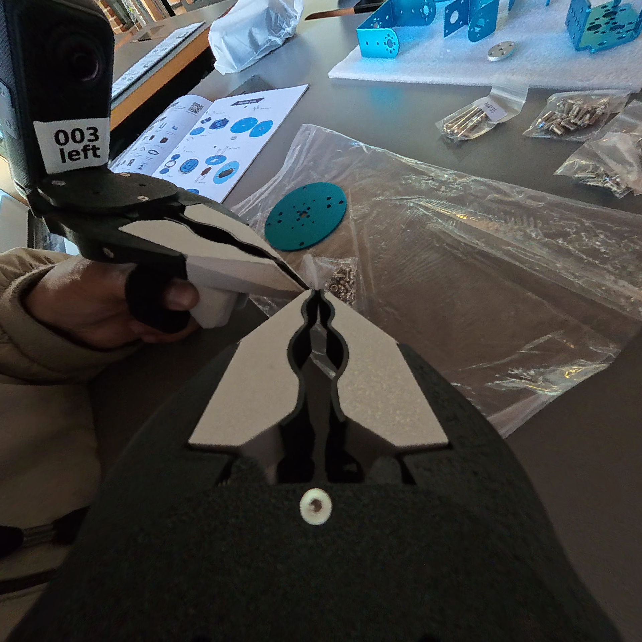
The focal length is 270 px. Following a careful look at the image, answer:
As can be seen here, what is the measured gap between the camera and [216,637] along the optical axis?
0.037m

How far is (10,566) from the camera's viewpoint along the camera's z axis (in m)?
0.138

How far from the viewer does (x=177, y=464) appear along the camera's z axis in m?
0.060

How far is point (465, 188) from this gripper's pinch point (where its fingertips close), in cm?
13.5

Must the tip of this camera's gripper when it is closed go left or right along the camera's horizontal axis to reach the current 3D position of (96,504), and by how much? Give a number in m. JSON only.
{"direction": "left", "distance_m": 0.044}

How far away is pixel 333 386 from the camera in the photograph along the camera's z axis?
79mm

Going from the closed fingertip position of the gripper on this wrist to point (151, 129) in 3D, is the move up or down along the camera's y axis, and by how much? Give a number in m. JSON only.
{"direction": "up", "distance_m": 0.323}

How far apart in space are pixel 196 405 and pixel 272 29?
0.642m

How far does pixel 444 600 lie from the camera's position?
3.9 centimetres

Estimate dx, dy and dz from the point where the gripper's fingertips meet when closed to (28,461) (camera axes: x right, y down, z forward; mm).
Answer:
(-191, 107, 24)

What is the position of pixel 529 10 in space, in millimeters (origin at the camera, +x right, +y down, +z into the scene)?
(191, -283, 246)

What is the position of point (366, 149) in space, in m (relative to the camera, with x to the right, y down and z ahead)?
(0.042, -0.159, 0.250)

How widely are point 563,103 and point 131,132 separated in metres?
1.113

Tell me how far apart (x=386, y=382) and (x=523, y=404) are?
8.8cm

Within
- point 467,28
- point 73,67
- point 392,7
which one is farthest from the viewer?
point 392,7

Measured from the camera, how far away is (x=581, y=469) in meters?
0.108

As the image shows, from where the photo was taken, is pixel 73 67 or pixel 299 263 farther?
pixel 299 263

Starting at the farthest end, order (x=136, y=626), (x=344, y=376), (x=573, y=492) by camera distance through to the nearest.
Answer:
1. (x=573, y=492)
2. (x=344, y=376)
3. (x=136, y=626)

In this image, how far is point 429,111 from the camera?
0.245 m

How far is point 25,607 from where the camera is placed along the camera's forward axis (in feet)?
0.428

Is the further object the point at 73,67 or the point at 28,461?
the point at 28,461

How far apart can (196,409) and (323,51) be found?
1.737 ft

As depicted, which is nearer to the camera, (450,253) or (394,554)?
(394,554)

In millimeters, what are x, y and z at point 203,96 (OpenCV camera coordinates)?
(-226, -433, 518)

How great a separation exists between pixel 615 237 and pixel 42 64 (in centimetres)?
28.9

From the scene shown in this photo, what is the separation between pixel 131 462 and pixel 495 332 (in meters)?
0.160

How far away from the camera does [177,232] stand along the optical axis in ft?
0.482
